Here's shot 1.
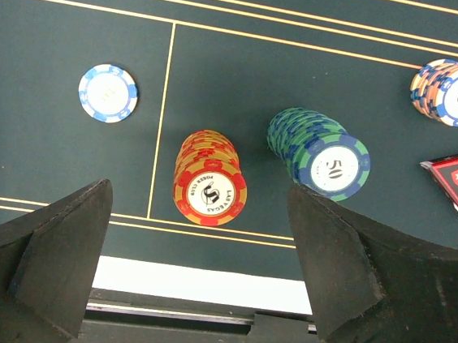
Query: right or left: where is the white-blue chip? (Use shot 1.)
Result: left
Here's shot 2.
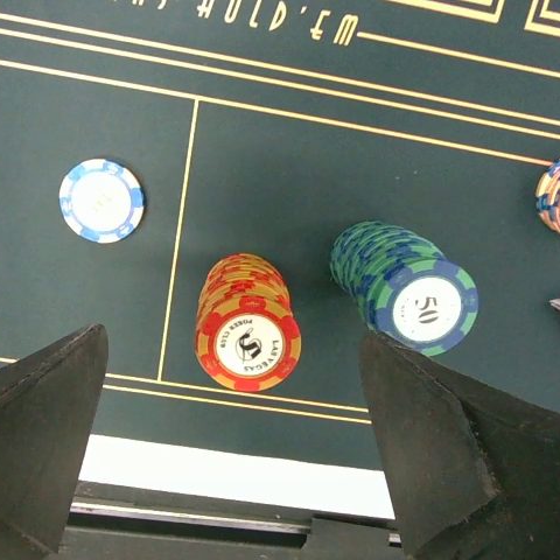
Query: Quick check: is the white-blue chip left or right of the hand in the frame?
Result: left
